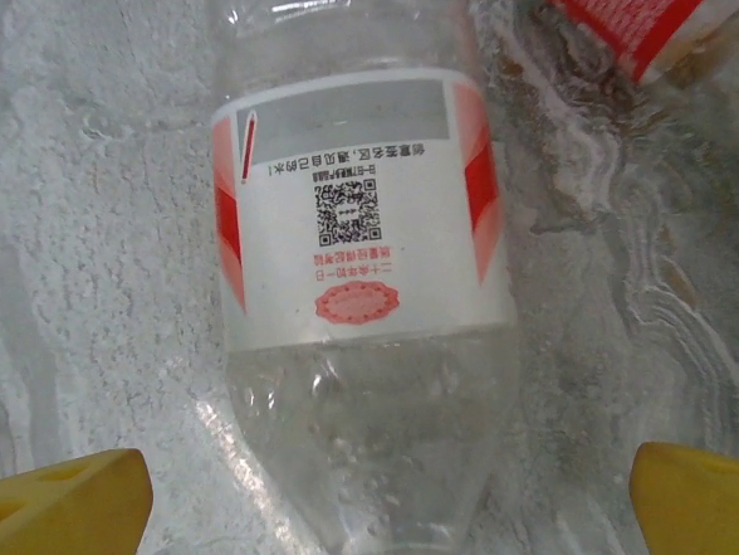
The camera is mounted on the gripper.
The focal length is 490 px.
The gripper's remaining advance to be level with the red-labelled bottle at (360, 212) is 1.4 centimeters.
In the left-right direction, the red-labelled bottle at (360, 212) is displaced from the claw by 0.6 centimeters left.
The TCP, moving up or down in the tool frame to center on the red-labelled bottle at (360, 212), needs to go 4.7 centimeters up.
